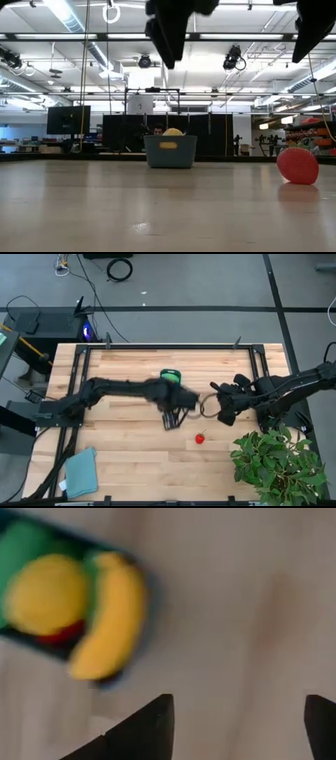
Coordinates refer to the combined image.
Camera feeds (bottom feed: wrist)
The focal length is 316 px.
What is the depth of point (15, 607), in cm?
20.4
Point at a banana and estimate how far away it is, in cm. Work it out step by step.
Location: (109, 615)
Edges: (99, 680), (126, 559)
Size in the image = √((126 − 99)² + (680 − 559)²) = 124 px
Actual size ≈ 8.8 cm
Distance = focal length × actual size / size in the image = 316 × 8.8 / 124 = 22.4 cm
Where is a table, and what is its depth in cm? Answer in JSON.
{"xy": [238, 733], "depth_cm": 28.8}
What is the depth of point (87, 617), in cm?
22.8
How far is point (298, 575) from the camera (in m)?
0.251
